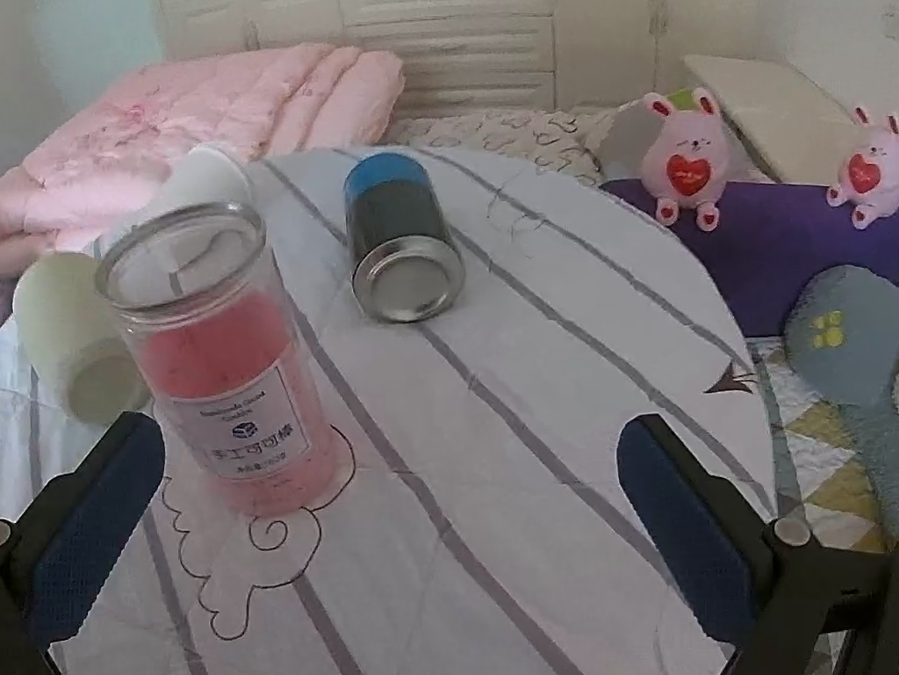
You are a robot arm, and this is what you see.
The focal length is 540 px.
<question>In three-dimensional space, how far apart are the white paper cup near (69, 335) and the jar near (196, 294)?</question>
<answer>15.6 cm</answer>
<question>Quick one: is the blue-and-black can under 2 cm wide? (yes/no)</question>
<answer>no</answer>
<question>When you look at this picture and think about how far things are from the camera, which would you say is nearer, the jar or the white paper cup near (69, 335)?</question>
<answer>the jar</answer>
<question>Tell me: the blue-and-black can or the white label, which is nearer the camera?</question>
<answer>the white label</answer>
